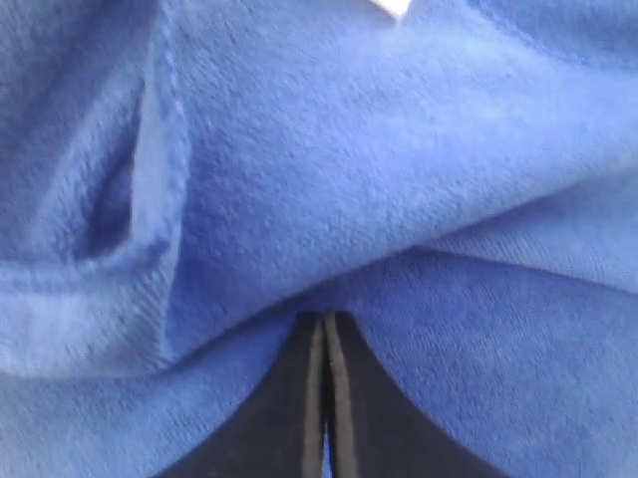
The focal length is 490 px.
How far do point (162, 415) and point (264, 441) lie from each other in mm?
58

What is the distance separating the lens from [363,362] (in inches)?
3.57

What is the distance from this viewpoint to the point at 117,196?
0.361 ft

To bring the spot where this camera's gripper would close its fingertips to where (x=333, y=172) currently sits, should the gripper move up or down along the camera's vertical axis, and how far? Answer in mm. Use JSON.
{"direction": "up", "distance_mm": 42}

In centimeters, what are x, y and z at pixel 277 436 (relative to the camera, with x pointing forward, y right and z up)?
(6.9, -0.6, -3.1)

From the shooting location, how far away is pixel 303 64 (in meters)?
0.12

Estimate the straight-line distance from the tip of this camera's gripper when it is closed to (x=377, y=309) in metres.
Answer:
0.02

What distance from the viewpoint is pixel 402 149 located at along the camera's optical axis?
4.54 inches

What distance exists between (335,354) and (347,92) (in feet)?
0.20

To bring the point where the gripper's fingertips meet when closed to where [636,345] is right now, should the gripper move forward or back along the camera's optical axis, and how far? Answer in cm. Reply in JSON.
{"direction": "forward", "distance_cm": 2.3}

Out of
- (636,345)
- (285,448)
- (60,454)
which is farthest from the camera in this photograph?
(636,345)

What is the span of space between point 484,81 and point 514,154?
0.02 metres

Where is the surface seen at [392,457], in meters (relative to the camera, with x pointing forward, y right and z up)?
(0.063, 0.010, -0.031)

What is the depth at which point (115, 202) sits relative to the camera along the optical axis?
0.11 m

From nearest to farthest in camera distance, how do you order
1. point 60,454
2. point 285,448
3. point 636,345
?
point 285,448 → point 60,454 → point 636,345

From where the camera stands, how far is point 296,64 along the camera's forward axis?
0.12m

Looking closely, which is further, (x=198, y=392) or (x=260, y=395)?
(x=198, y=392)

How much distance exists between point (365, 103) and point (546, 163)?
4.6 cm

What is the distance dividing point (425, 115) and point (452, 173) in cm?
1.6

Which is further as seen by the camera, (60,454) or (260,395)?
(60,454)

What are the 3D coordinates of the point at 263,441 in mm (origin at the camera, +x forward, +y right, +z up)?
(67, -7, -31)

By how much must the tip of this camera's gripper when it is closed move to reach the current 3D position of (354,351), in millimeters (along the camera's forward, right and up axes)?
(-25, 5, 6)

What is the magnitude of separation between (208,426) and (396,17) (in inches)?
4.27

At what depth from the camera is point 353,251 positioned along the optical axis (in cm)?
11.2

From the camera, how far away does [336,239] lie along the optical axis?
4.37 inches

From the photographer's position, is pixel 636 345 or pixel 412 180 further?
pixel 636 345

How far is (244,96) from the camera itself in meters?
0.11
